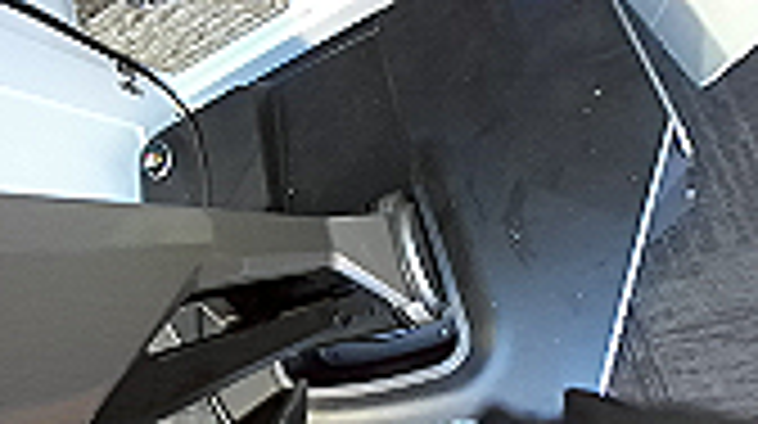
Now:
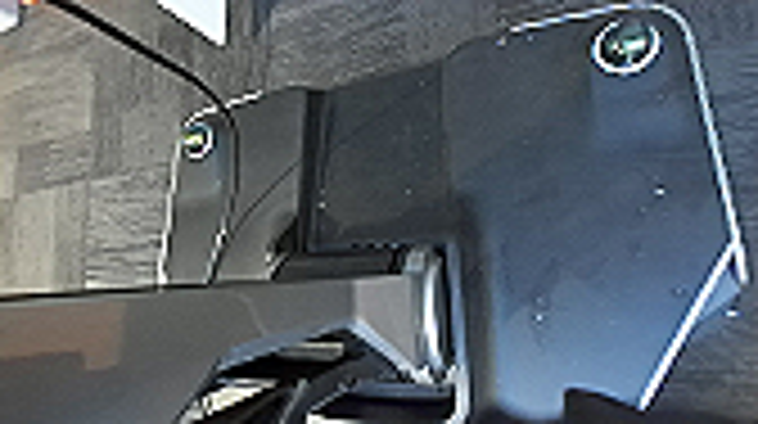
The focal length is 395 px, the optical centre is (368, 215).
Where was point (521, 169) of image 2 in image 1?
[468, 104]
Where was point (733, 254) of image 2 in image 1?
[674, 130]
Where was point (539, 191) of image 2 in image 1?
[489, 120]
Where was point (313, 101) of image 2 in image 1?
[262, 95]
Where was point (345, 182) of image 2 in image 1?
[309, 164]
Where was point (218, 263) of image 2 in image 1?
hidden
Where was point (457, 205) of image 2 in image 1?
[418, 153]
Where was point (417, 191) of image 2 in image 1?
[378, 152]
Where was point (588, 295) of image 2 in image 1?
[556, 202]
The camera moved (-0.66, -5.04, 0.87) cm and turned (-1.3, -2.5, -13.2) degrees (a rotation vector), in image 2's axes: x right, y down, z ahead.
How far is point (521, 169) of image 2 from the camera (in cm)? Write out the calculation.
Same point in image 1: (468, 104)
Lens distortion: small
With the camera's turn undone = (468, 104) rotated by (1.3, 2.5, 13.2) degrees = (511, 121)
Disparity in y = 121 - 169 = -48 px
Pixels from centre = 121 - 215 = -94 px
Depth = (focal length · move down - pixels from centre · move ahead) / disparity = (395 · (-5.04) - (-94) · 0.87) / (-48) = (-1990.8 - (-81.78)) / (-48) = -1909.02 / (-48) = 39.8 cm
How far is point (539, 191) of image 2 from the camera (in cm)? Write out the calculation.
Same point in image 1: (489, 120)
Lens distortion: small
With the camera's turn undone = (489, 120) rotated by (1.3, 2.5, 13.2) degrees = (529, 142)
Disparity in y = 142 - 191 = -49 px
Pixels from centre = 142 - 215 = -73 px
Depth = (focal length · move down - pixels from centre · move ahead) / disparity = (395 · (-5.04) - (-73) · 0.87) / (-49) = (-1990.8 - (-63.51)) / (-49) = -1927.29 / (-49) = 39.3 cm
